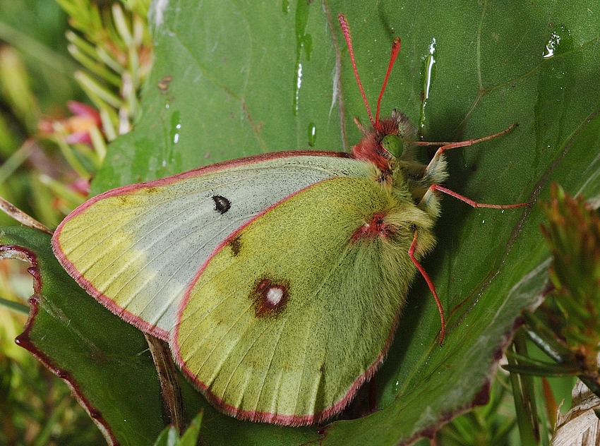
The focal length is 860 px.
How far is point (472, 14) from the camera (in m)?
0.059
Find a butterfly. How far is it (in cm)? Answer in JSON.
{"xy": [271, 264], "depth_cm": 6.4}
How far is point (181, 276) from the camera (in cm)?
6.6
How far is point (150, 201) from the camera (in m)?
0.064
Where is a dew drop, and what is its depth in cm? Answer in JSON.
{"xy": [428, 79], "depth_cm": 6.3}
